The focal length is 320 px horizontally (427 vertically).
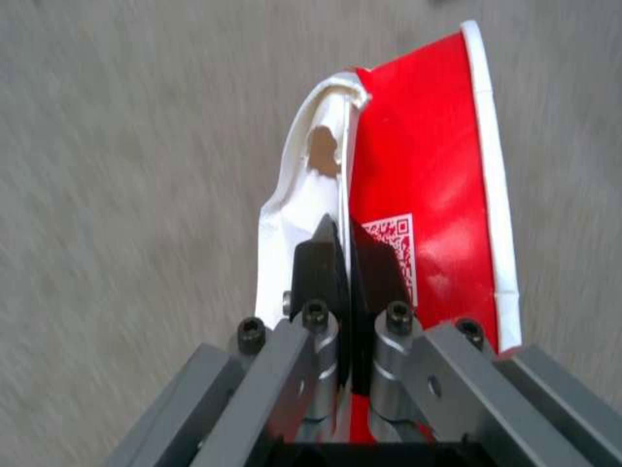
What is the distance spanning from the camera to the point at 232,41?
7.82 inches

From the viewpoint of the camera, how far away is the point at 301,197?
150mm

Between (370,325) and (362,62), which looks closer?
(370,325)

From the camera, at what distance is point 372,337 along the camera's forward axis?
0.10 meters

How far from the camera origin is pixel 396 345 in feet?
0.29

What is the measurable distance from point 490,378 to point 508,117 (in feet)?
0.51

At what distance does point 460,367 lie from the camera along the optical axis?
7.1cm

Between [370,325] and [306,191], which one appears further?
[306,191]

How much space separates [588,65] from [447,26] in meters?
0.09

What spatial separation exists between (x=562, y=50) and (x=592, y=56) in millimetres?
19

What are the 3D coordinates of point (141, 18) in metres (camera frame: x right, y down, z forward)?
(-0.107, -0.100, 0.196)

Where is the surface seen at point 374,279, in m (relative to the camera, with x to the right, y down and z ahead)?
(0.021, 0.012, 0.106)

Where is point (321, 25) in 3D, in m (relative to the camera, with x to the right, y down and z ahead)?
(0.005, -0.098, 0.201)

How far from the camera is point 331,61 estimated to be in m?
0.19

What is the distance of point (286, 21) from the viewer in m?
0.20

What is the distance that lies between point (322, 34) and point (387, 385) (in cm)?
16.6

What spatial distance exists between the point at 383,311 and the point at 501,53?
17.8 cm

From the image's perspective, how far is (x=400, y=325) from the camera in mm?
90

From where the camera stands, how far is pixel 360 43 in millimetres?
198

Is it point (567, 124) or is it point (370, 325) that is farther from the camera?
point (567, 124)
